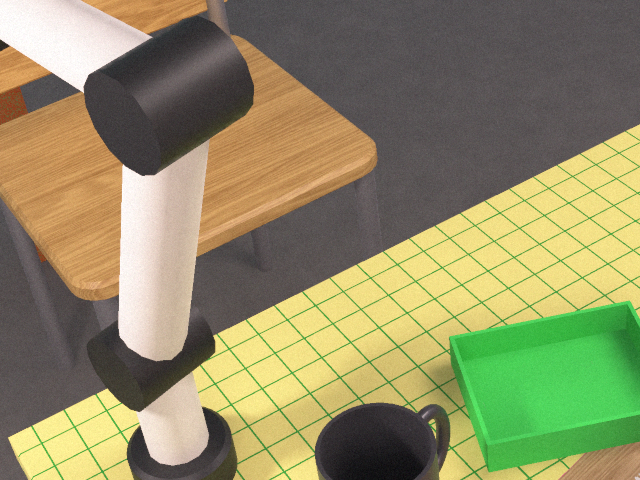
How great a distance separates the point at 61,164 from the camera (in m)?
1.662

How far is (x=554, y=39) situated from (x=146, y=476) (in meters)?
1.932

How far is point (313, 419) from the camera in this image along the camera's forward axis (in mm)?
952

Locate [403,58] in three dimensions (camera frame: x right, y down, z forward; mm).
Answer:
(177, -385, 2628)

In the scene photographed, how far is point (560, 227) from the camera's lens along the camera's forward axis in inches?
42.94

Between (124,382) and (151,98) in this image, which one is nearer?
(151,98)

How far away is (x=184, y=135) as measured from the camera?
2.018 ft

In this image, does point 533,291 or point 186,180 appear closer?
point 186,180

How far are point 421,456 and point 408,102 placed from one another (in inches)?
68.03

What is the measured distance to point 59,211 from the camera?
1582 mm

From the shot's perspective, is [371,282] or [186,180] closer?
[186,180]

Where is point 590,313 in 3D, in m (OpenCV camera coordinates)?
(0.211, 0.057, 0.965)

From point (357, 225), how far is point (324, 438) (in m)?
1.424

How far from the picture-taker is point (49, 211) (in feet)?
5.199

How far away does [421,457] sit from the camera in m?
0.828

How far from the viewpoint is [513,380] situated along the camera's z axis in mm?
954

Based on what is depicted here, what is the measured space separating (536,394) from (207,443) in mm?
251

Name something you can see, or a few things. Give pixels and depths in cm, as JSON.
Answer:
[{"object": "mug", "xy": [383, 443], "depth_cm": 84.0}]
